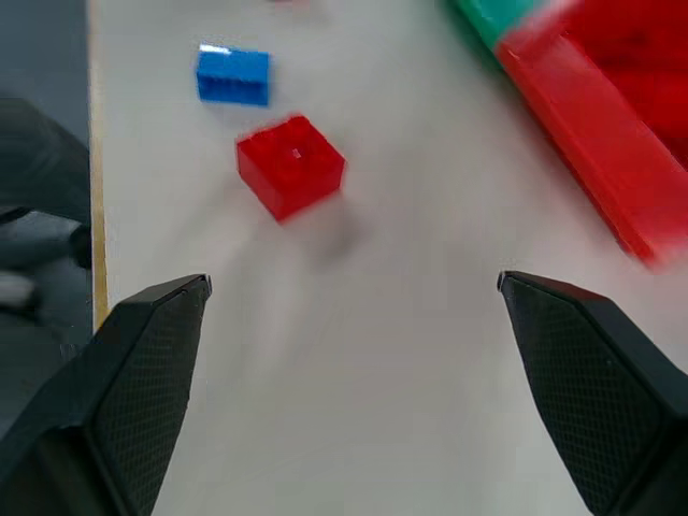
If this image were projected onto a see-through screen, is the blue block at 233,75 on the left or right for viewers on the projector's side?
left
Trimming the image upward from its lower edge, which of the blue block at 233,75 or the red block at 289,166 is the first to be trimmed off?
the red block
